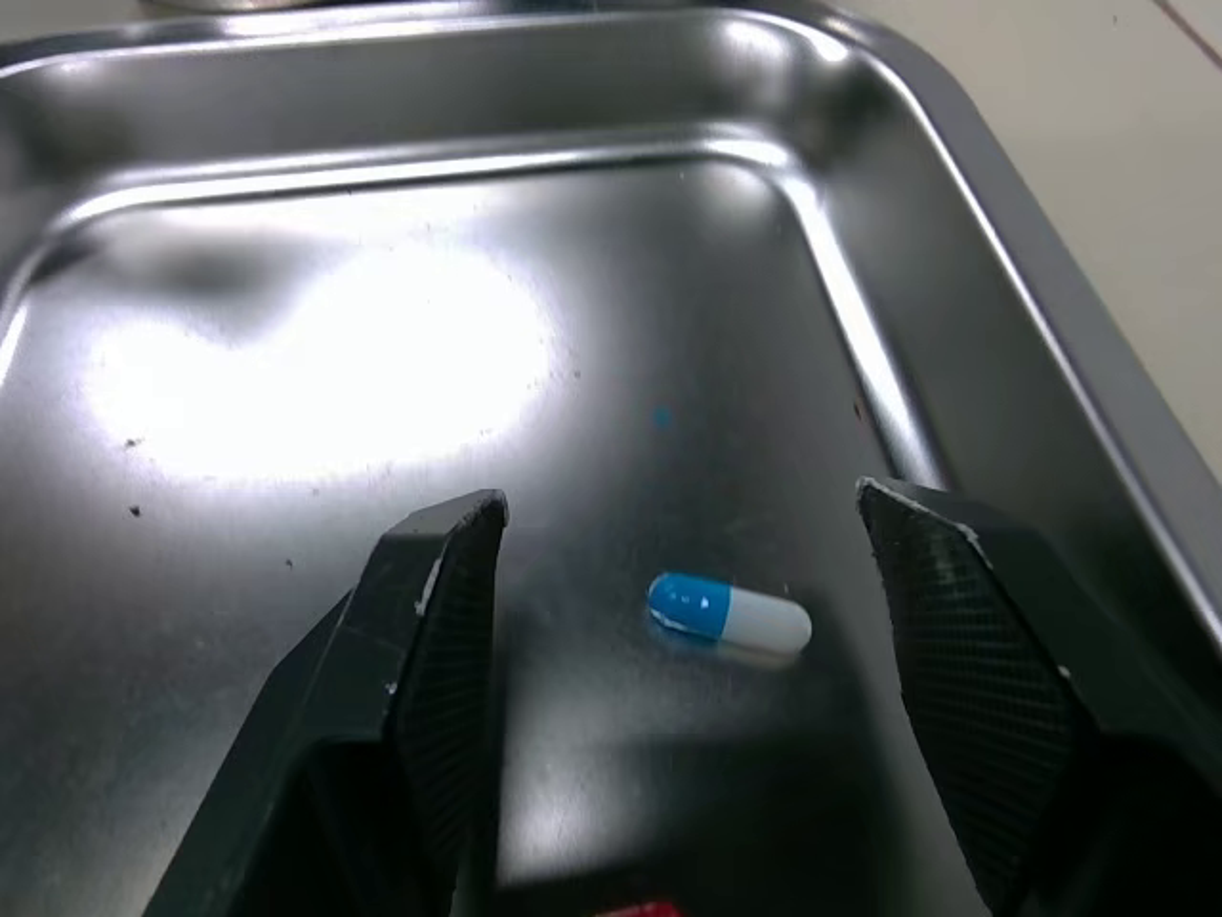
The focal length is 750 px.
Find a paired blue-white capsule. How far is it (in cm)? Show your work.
Location: (697, 606)
Edges: (648, 593), (811, 634)
Apparent size = sqrt((811 - 648)^2 + (634 - 593)^2) = 168 px
Actual size ≈ 2.4 cm
Distance = focal length * actual size / apparent size = 750 * 2.4 / 168 = 10.7 cm
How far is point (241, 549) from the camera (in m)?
0.110
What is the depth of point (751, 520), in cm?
11.5
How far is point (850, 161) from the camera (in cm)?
14.3
